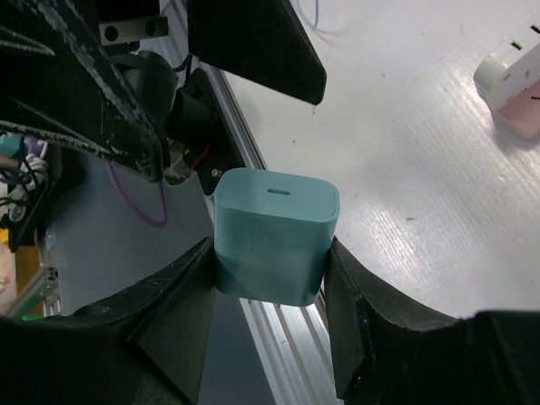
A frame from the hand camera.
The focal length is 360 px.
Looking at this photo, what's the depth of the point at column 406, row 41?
0.347 metres.
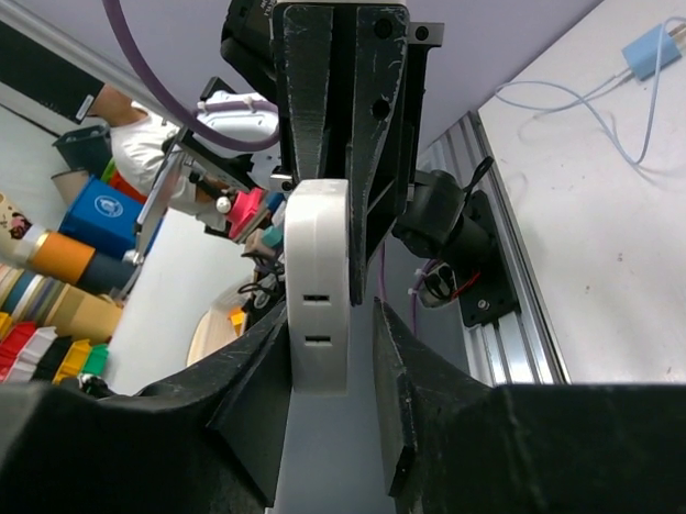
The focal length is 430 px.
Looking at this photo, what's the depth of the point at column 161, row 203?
0.846 metres.
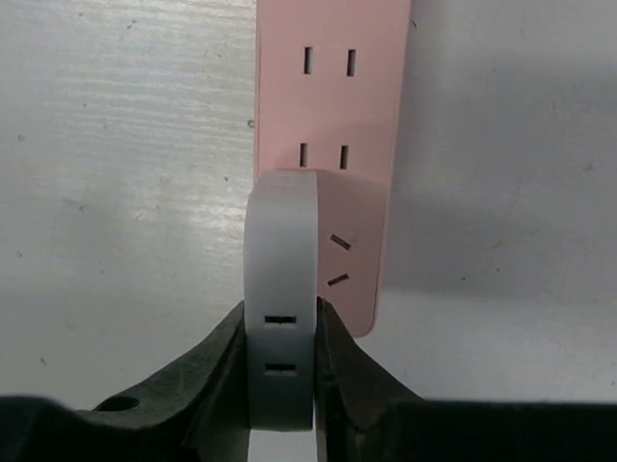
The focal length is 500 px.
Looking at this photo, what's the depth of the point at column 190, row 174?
0.189 metres.
